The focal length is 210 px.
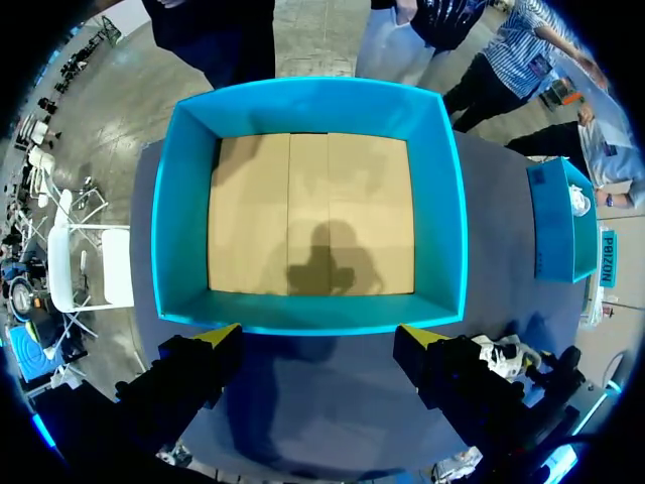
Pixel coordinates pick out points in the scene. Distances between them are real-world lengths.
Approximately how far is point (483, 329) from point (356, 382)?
30.2 cm

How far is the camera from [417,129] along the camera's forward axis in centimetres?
28.2

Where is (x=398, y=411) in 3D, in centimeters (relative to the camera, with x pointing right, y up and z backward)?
(17.1, -36.3, -34.2)

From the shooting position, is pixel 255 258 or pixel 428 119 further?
pixel 255 258

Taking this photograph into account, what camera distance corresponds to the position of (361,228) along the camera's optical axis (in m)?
0.338

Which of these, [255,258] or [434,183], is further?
[255,258]

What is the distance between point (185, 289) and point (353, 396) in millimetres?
358

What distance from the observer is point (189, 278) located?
0.912ft

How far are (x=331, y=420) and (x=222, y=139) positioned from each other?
0.606 metres

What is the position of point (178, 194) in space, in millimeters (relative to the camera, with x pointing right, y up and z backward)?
(-200, 75, -246)

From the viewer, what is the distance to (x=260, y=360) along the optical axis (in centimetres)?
34.0

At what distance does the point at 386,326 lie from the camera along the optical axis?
0.203 meters

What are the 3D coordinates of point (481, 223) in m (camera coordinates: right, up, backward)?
(0.329, 0.048, -0.344)

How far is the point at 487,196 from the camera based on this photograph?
0.345 meters

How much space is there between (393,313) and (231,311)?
20.2 cm

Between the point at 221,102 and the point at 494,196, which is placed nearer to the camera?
the point at 221,102

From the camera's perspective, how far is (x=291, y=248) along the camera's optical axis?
1.103 ft

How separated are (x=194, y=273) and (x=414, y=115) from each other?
418 mm

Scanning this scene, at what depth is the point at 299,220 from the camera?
0.337m

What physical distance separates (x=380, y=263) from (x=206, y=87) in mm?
1782

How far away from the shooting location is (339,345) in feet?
1.120
